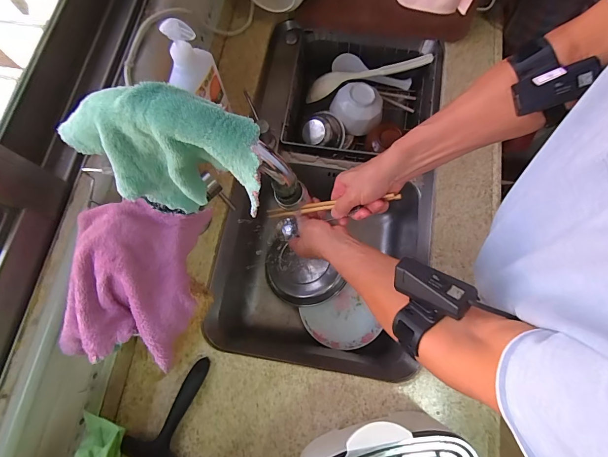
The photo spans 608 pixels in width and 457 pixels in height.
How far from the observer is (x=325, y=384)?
51.8cm

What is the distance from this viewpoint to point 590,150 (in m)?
0.255

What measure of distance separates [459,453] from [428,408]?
0.388 ft

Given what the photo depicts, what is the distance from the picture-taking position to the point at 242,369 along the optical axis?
52.7cm

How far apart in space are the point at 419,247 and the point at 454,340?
37.9cm

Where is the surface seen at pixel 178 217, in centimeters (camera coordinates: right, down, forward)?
(-14.0, -1.2, 36.4)

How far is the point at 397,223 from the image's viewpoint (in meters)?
0.750

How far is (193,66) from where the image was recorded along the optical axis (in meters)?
0.465

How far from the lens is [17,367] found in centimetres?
36.2

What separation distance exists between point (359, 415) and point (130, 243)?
417 mm

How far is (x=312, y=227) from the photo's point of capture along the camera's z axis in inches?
19.98

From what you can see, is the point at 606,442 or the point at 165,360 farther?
the point at 165,360

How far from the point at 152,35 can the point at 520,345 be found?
1.961 feet

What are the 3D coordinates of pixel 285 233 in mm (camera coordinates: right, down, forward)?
(-33, 9, 587)

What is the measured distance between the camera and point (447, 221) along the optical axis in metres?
0.587

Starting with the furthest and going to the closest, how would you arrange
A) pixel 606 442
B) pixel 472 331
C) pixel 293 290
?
pixel 293 290, pixel 472 331, pixel 606 442

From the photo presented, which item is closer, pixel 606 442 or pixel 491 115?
pixel 606 442

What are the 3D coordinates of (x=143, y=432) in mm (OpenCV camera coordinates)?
(-252, 318, 512)

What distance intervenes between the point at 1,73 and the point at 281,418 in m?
0.752

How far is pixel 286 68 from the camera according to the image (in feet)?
2.430

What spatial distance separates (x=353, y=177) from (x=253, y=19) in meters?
0.488

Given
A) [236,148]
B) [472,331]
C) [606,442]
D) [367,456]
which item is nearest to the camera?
[606,442]
